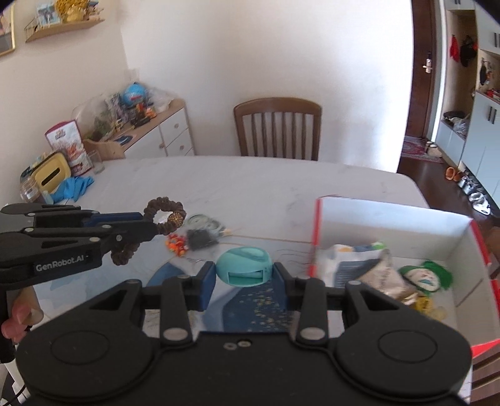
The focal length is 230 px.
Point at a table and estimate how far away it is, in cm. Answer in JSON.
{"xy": [250, 187], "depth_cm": 54.3}
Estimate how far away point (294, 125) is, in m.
1.141
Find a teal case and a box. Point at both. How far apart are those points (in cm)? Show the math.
Teal case: pixel (243, 267), depth ≈ 13.5 cm
Box: pixel (316, 237), depth ≈ 26.8 cm
Gap across the image ≈ 8.5 cm
Depth gap = 26.8 − 13.5 = 13.3 cm
Straight-line distance = √(gap across the image² + depth gap²) = √(8.5² + 13.3²) = 15.8 cm
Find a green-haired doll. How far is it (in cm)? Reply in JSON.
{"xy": [423, 276], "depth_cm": 25.4}
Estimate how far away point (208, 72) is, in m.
1.087
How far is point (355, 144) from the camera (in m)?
1.180
